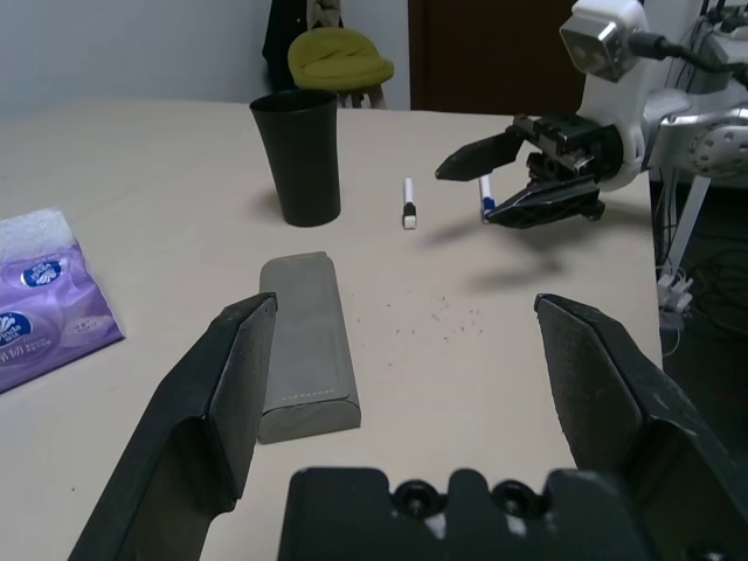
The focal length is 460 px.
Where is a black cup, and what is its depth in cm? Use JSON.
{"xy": [297, 122], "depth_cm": 39.0}
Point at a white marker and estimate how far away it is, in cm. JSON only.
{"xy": [409, 207], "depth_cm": 46.0}
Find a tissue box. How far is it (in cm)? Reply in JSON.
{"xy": [55, 314], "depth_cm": 29.8}
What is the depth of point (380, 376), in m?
0.290
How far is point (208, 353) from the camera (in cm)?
9.2
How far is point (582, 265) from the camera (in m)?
0.368
